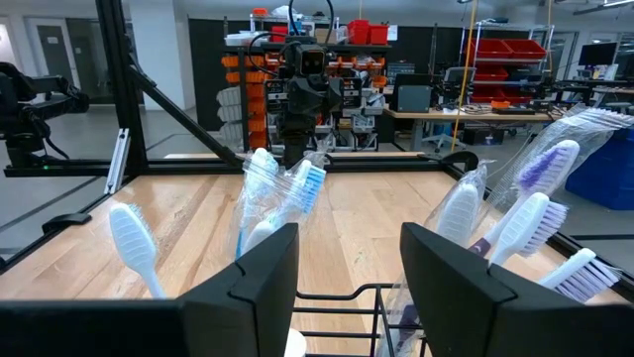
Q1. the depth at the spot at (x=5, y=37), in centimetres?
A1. Somewhere near 470.1 cm.

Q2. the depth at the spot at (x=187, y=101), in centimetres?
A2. Somewhere near 527.4 cm.

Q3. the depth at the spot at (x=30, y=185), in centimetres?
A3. Somewhere near 289.5 cm.

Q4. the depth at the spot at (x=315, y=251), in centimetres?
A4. Somewhere near 44.0 cm.

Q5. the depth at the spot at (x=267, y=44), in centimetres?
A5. Somewhere near 246.9 cm.

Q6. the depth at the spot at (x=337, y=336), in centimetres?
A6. Somewhere near 29.1 cm.

